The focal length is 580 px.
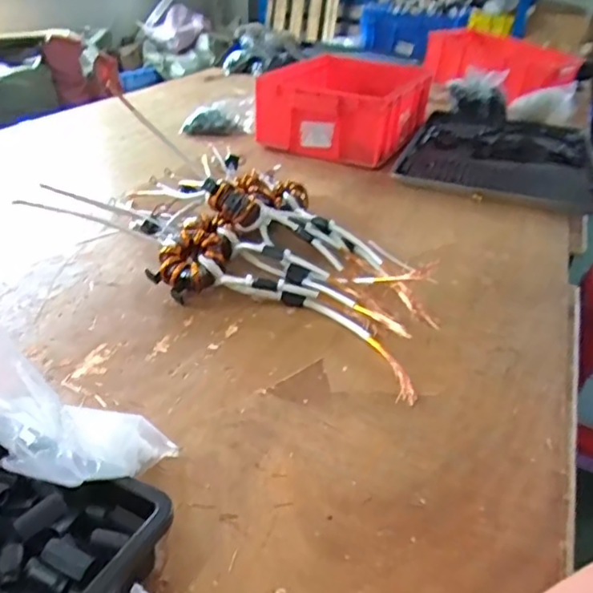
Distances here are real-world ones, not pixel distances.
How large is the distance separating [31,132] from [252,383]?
2.937 ft

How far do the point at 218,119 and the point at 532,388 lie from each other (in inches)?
37.75

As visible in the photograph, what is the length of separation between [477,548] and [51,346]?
0.470 meters

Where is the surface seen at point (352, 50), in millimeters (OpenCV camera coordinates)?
(231, -1008, 2383)

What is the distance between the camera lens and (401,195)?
42.69 inches

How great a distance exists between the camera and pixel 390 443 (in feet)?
1.776

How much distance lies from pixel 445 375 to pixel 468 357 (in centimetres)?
5.1

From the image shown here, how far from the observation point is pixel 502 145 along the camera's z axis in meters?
1.430

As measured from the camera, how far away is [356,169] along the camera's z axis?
1.175 metres

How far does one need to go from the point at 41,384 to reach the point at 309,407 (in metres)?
0.278

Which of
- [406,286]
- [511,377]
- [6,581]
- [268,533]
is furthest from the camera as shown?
[406,286]

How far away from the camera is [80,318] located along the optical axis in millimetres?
692

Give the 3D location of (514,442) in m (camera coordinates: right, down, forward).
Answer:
(0.208, 0.140, 0.556)

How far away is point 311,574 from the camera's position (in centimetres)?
43.0

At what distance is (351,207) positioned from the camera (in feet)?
3.404

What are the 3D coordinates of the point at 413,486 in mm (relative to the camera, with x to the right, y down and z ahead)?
(101, 163, 501)

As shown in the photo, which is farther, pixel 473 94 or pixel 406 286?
pixel 473 94

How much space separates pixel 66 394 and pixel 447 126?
1.206m

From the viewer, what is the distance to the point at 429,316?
28.79 inches

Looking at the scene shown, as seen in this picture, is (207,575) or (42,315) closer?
(207,575)

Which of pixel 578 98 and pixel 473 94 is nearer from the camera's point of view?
pixel 473 94

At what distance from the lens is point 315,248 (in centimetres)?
78.1

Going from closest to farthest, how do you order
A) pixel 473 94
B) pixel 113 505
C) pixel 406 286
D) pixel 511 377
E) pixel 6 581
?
pixel 6 581, pixel 113 505, pixel 511 377, pixel 406 286, pixel 473 94
